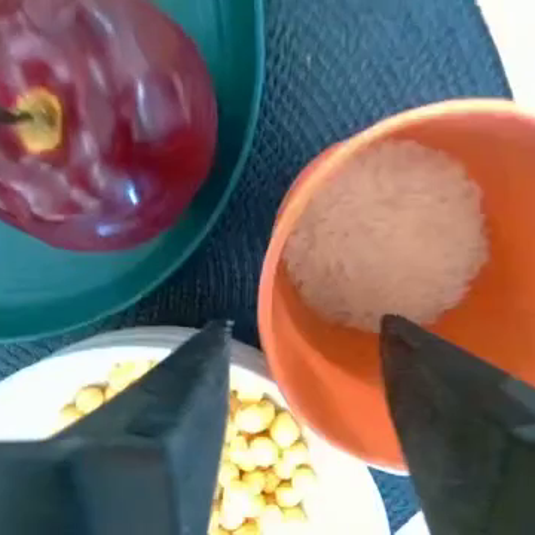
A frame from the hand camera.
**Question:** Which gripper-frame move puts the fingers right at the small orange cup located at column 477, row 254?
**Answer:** right: 6.6 centimetres, up: 0.1 centimetres, forward: 5.9 centimetres

